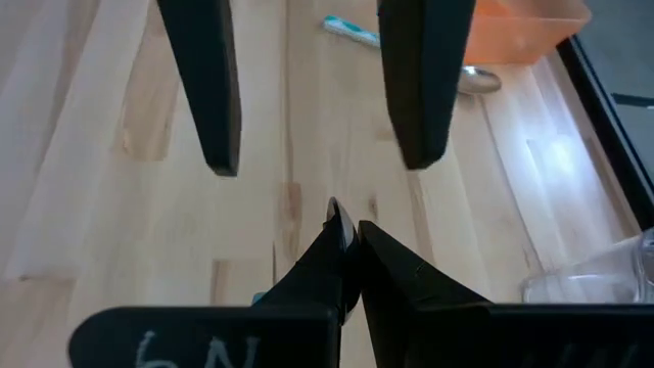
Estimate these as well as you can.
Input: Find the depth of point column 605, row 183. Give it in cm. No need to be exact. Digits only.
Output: 34
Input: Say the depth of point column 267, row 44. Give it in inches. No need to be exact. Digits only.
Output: 13
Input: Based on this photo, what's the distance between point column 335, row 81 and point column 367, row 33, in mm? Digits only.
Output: 78
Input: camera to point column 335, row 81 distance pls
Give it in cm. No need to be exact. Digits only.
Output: 34
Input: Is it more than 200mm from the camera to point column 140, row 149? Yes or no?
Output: Yes
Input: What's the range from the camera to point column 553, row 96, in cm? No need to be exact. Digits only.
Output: 39
